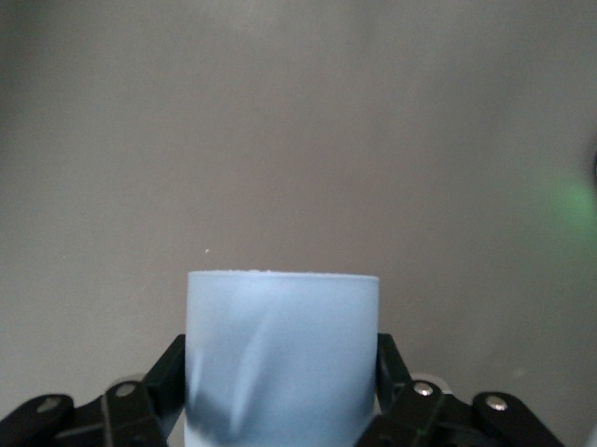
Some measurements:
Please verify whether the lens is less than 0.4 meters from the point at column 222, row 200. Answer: No
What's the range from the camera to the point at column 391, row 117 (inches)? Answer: The z-distance from the camera to the point at column 391, row 117 is 19 inches.
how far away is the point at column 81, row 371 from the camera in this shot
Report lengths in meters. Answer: Relative to the camera, the point at column 81, row 371 sits at a depth of 0.55 meters.
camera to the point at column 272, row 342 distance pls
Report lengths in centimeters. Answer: Along the camera's viewing axis, the point at column 272, row 342 is 12 centimeters out.
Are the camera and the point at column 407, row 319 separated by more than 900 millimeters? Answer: No
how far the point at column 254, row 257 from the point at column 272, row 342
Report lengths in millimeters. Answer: A straight line from the point at column 254, row 257 to the point at column 272, row 342 would be 405 millimeters long.
